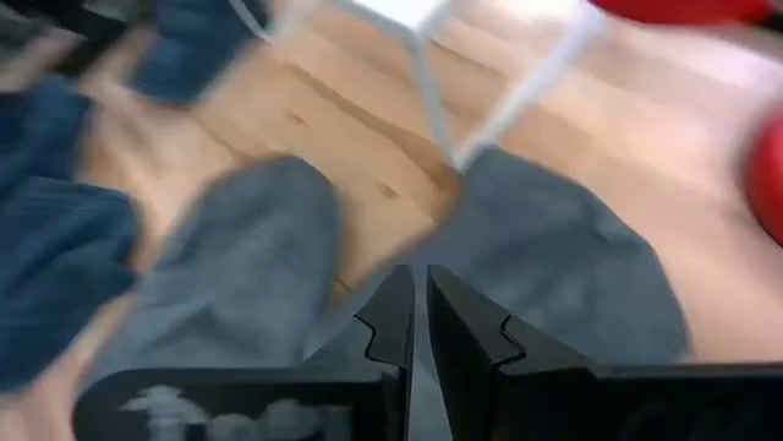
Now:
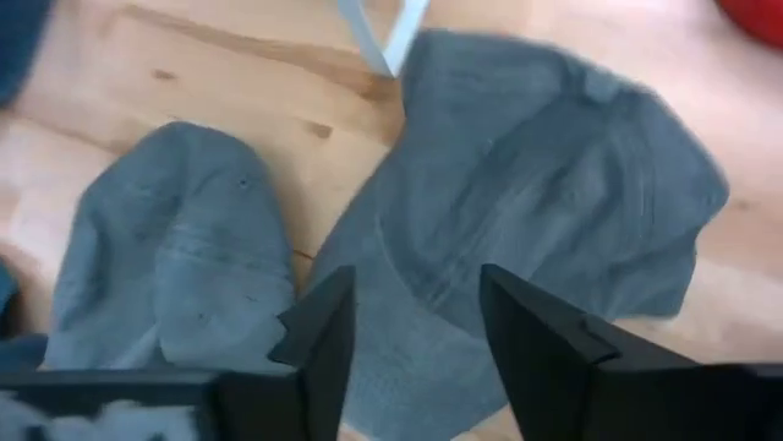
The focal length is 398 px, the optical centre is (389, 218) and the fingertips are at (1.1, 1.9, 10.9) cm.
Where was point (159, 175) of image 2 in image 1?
[264, 186]
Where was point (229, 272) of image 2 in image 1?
[284, 271]
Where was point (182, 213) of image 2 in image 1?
[270, 218]
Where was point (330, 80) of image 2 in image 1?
[411, 159]
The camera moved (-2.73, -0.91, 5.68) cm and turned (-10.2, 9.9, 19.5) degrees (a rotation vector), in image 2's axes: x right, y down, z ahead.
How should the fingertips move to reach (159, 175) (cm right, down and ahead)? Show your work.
In image 1: (264, 186)
Lens distortion: small
With the camera's turn undone = (264, 186) rotated by (10.2, -9.9, -19.5) degrees = (164, 170)
Shift in x = 164 - 159 = 5 px, too small to triangulate
Depth by eye ≈ 25.6 cm
Right of the camera = (x - centre x) · depth / focal length = (159 - 389) · 25.6 / 398 = -14.8 cm
Down from the camera = (y - centre y) · depth / focal length = (175 - 218) · 25.6 / 398 = -2.8 cm
From the fingertips = (right, down, depth) - fingertips = (-14.8, -2.8, 25.6) - (1.1, 1.9, 10.9) = (-15.9, -4.7, 14.7) cm
Between the fingers? no
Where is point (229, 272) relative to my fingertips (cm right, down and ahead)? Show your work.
In image 1: (284, 271)
Lens distortion: small
With the camera's turn undone = (284, 271) rotated by (10.2, -9.9, -19.5) degrees = (223, 247)
Shift in y = 247 - 272 = -25 px
Pixels from centre = 247 - 218 = 29 px
Depth = (focal length · move down - pixels from centre · move ahead) / shift = (398 · (-0.91) - 29 · 5.68) / (-25) = (-362.18 - 164.72) / (-25) = -526.9 / (-25) = 21.1 cm
Right of the camera = (x - centre x) · depth / focal length = (229 - 389) · 21.1 / 398 = -8.5 cm
Down from the camera = (y - centre y) · depth / focal length = (272 - 218) · 21.1 / 398 = 2.9 cm
From the fingertips = (right, down, depth) - fingertips = (-8.5, 2.9, 21.1) - (1.1, 1.9, 10.9) = (-9.6, 1.0, 10.2) cm
Between the fingers? no
